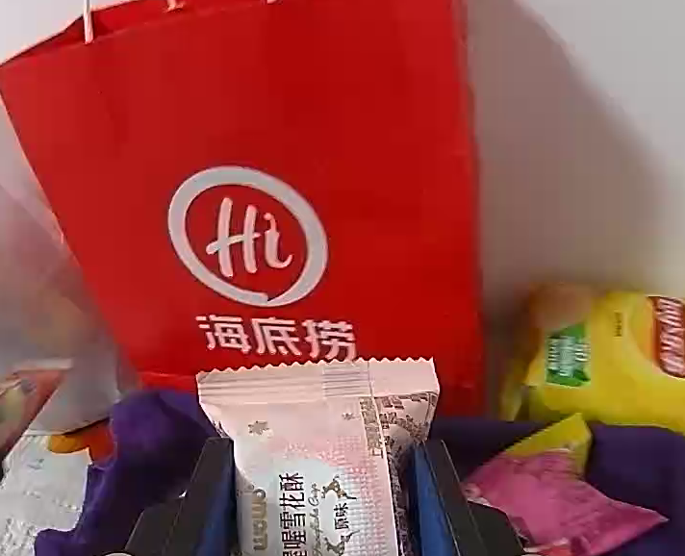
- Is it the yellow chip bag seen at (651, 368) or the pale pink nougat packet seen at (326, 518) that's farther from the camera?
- the yellow chip bag
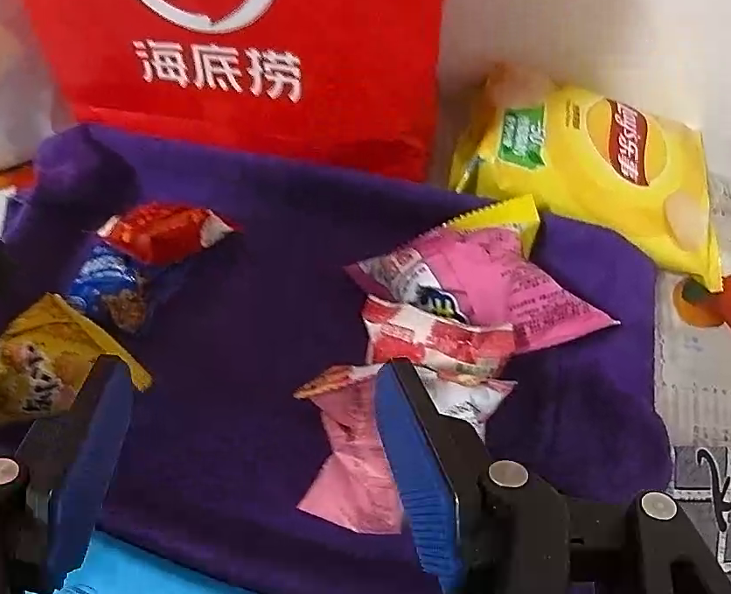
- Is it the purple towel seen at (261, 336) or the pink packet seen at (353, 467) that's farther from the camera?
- the purple towel
